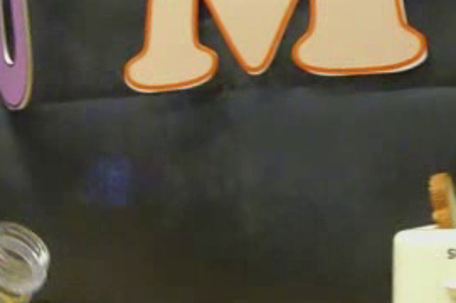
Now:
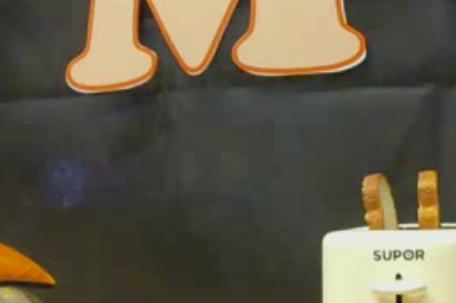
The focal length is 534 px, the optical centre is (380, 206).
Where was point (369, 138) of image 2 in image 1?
[431, 138]
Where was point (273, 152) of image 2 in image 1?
[335, 151]
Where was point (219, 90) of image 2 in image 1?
[280, 89]
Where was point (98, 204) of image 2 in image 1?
[157, 203]
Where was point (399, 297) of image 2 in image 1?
out of view
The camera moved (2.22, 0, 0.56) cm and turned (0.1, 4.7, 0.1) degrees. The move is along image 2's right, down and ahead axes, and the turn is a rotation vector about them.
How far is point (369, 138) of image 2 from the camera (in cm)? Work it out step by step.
Match in image 1: (431, 138)
Lens distortion: too large to triangulate
Estimated depth ~ 63.1 cm
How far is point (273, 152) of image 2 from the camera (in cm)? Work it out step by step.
Match in image 1: (335, 151)
Lens distortion: too large to triangulate
Estimated depth ~ 63.5 cm
